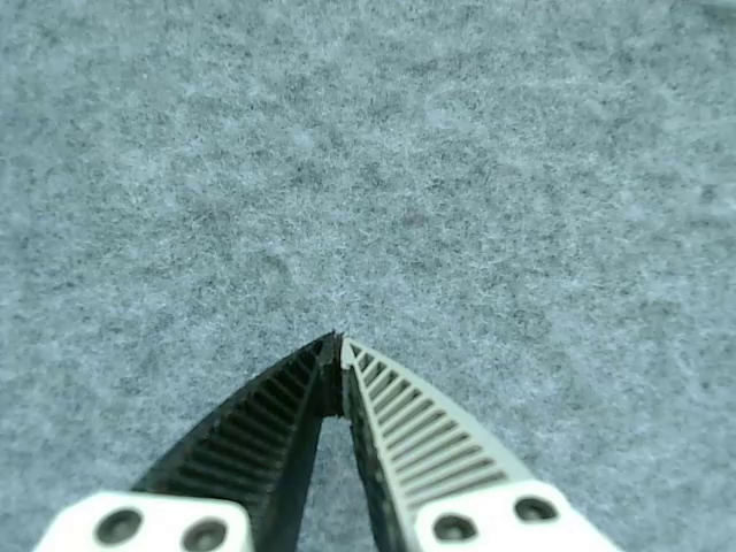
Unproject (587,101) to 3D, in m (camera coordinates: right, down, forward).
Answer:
(0.059, -0.047, 0.141)

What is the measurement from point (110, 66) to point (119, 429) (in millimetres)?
96

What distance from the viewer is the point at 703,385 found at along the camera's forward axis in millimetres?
134

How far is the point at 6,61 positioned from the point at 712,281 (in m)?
0.198

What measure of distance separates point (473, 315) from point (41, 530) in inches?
4.77

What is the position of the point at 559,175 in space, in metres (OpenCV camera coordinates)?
(0.051, -0.027, 0.139)

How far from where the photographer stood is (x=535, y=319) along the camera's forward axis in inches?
5.33

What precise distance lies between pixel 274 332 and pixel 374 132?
5.9 cm

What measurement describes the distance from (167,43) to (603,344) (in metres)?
0.141

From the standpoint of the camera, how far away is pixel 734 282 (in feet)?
0.448

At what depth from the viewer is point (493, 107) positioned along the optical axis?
0.140m

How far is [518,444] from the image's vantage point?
133 millimetres

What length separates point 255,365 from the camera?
5.28 inches

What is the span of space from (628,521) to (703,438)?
0.094 feet

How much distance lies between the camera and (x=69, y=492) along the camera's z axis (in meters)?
0.130

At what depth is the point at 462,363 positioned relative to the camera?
0.134 metres

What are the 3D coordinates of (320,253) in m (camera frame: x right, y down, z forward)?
(-0.012, -0.006, 0.136)

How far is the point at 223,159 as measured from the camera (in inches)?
5.45
